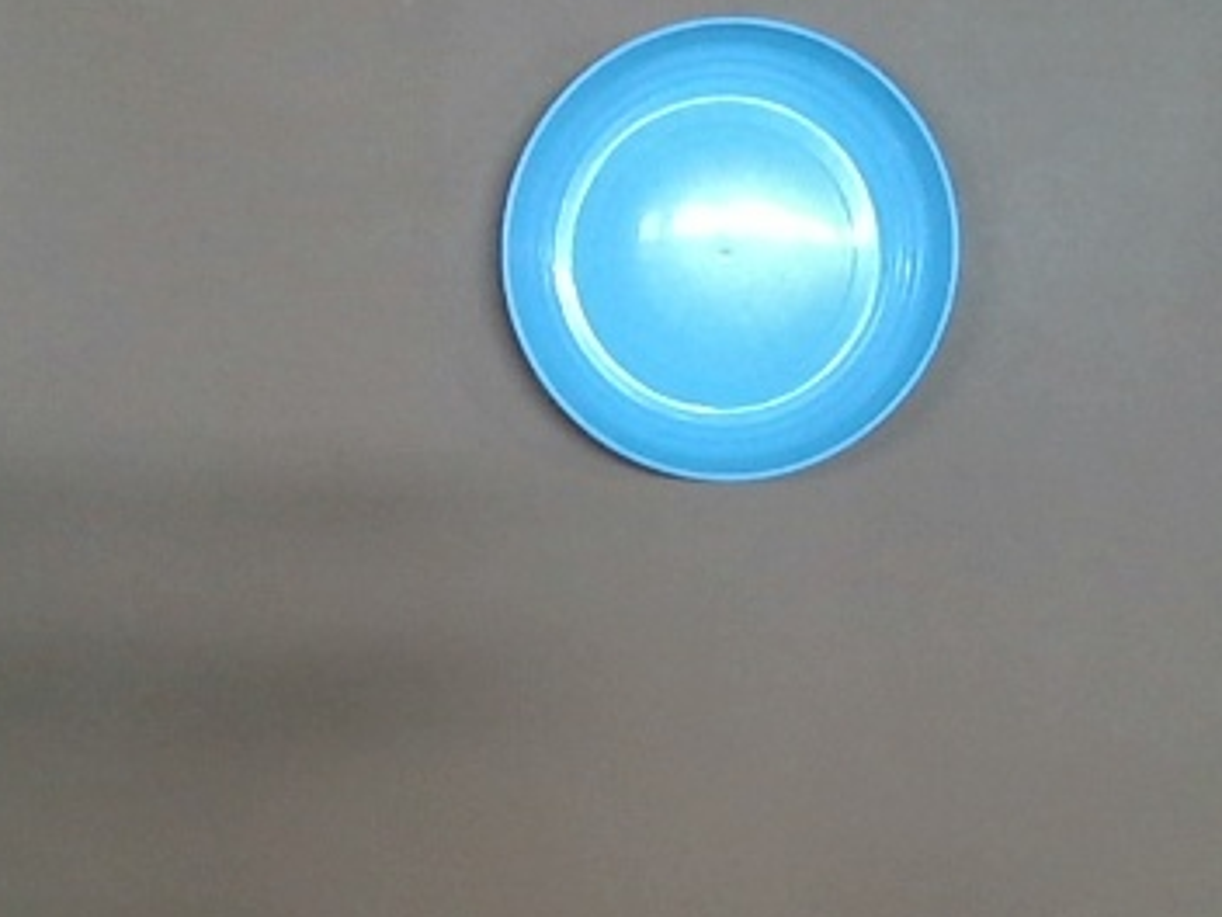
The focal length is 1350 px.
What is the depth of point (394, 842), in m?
0.64
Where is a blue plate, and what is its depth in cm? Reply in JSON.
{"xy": [727, 230], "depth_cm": 59.6}
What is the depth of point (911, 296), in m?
0.59
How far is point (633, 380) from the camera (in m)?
0.60
